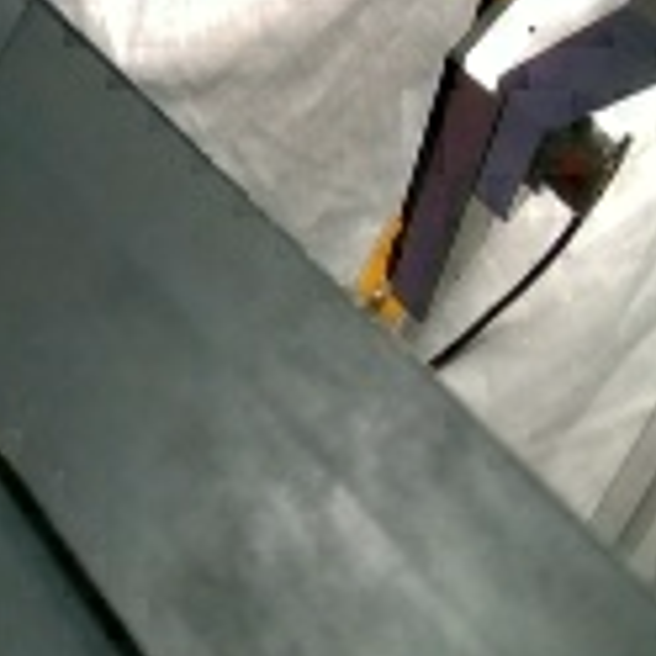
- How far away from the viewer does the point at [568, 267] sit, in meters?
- ~0.561m
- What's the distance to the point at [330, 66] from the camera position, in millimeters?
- ~591mm
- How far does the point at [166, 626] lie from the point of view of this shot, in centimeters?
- ~38.4cm
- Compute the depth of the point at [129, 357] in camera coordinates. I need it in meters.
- ~0.448m
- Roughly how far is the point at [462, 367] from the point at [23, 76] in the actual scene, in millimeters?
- ~331mm
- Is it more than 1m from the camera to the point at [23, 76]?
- no
